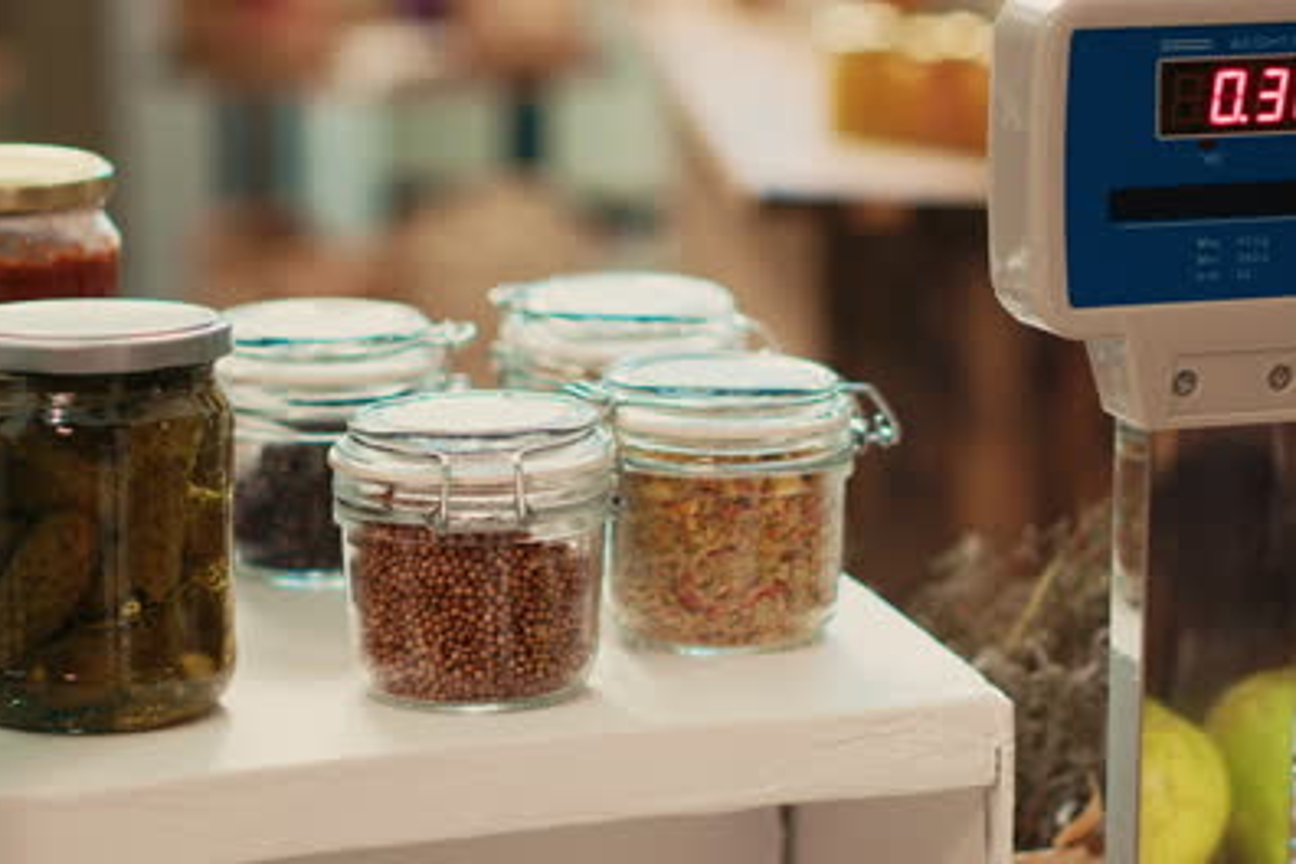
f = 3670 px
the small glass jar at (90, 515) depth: 112.8 cm.
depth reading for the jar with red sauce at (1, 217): 127.6 cm.
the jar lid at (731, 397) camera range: 120.7 cm.
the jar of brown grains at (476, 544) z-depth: 115.3 cm.
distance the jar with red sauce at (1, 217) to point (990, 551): 39.0 cm.
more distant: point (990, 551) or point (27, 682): Point (990, 551).
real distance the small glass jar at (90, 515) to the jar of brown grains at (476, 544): 12.1 cm.
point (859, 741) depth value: 116.7 cm.
